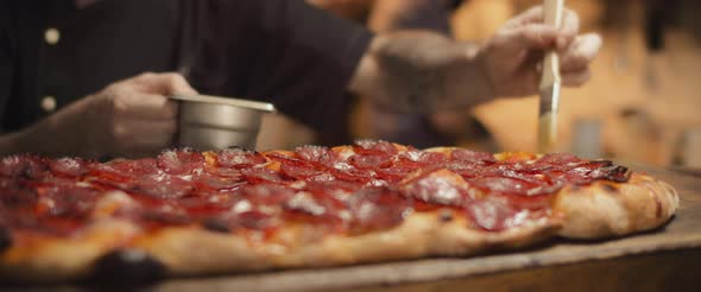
| the pepperoni slice at (436,188) major axis length (mm) | 46 |
| straight-line distance the stainless steel cup at (219,121) to the pepperoni slice at (436,188) (mm) | 202 |
